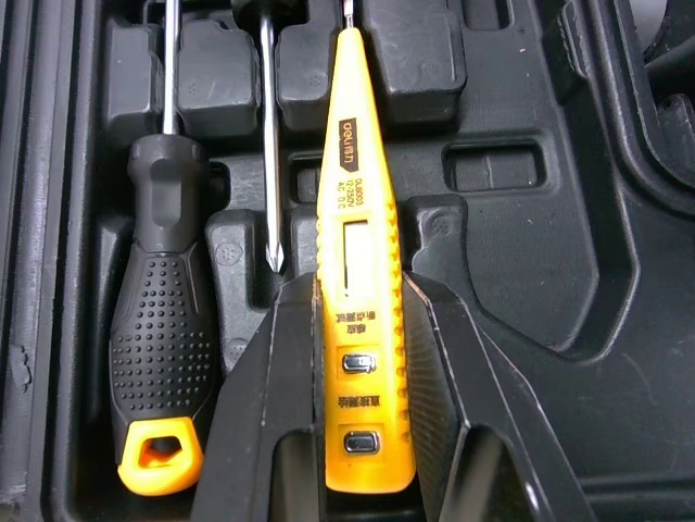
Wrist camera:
Depth to the point at (x=156, y=356), please.
(A) 18.5 cm
(B) 9.8 cm
(C) 35.1 cm
Answer:
B
Please report the distance between the lens and the point at (x=444, y=63).
(A) 11.1 cm
(B) 7.1 cm
(C) 4.6 cm
Answer:
A
Work out how far the point at (x=389, y=404) is from the camera's viewpoint.
(A) 4.0 cm
(B) 1.9 cm
(C) 18.4 cm
(D) 8.6 cm
Answer:
D
camera to the point at (x=490, y=74) distance pls
(A) 6.8 cm
(B) 11.8 cm
Answer:
B
Could you tell me how far apart the point at (x=657, y=454) and the point at (x=156, y=356) really are?
(A) 11.4 cm
(B) 5.9 cm
Answer:
A
